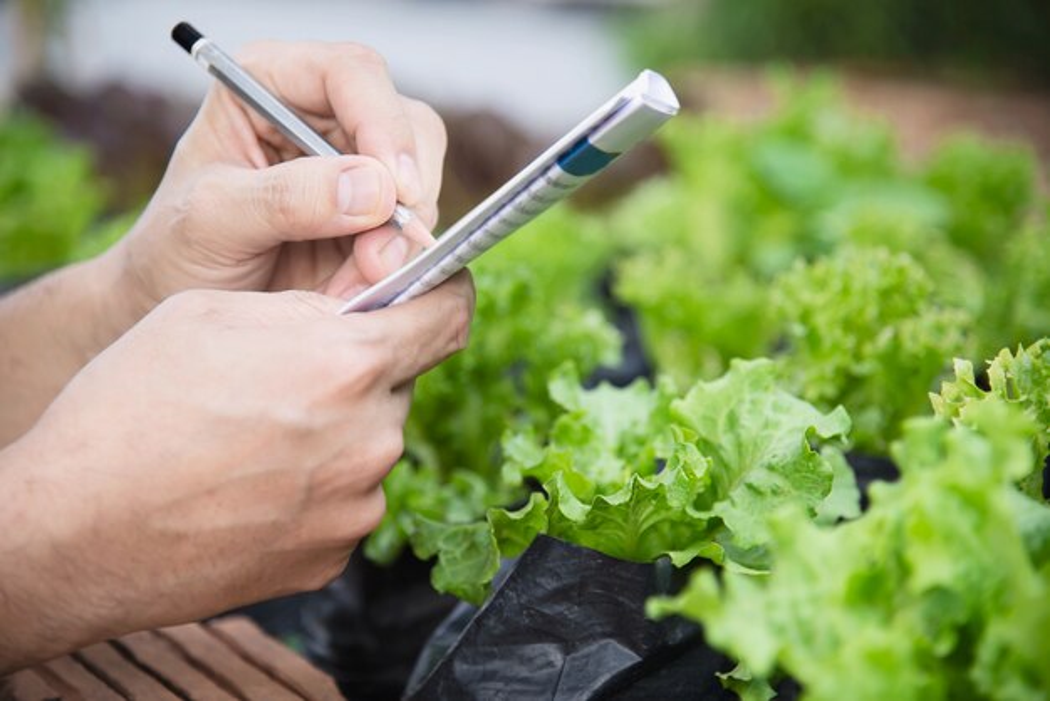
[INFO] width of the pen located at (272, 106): 0.009m.
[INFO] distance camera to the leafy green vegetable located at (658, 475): 0.657m.
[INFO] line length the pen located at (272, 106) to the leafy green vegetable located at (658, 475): 0.224m.
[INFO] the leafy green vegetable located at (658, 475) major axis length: 0.181m.
